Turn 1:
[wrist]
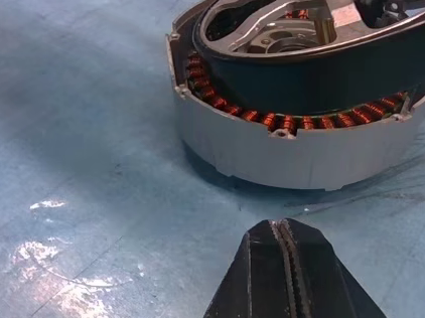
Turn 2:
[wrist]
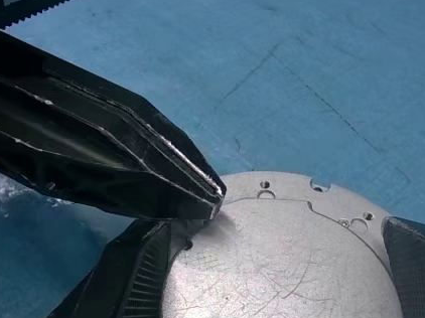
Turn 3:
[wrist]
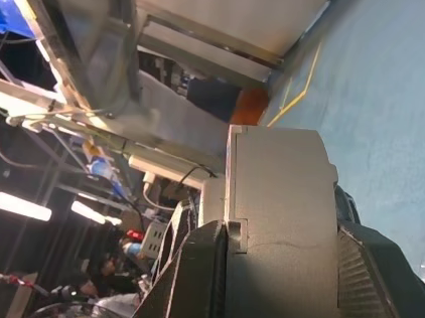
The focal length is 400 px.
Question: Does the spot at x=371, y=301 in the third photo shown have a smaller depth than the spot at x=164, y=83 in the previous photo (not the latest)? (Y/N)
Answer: Y.

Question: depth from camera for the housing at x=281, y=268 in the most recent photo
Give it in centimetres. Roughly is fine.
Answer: 9 centimeters.

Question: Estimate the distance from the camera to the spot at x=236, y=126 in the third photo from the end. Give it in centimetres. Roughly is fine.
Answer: 12 centimeters.

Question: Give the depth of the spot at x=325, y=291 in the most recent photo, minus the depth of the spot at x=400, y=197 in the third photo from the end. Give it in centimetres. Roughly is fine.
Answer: -5 centimeters.

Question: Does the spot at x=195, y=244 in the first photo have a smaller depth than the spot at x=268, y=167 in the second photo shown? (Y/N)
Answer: Y.

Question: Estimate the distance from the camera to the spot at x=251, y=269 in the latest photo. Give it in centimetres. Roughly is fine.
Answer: 9 centimeters.

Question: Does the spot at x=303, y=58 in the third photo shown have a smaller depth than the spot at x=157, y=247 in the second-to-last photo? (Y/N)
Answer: N.

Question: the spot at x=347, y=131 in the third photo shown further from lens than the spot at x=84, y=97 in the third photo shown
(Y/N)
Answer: N.

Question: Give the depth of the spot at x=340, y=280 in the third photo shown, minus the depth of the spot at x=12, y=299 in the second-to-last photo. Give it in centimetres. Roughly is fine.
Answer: -4 centimeters.

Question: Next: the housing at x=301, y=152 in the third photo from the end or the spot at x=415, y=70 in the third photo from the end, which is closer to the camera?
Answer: The spot at x=415, y=70 in the third photo from the end.

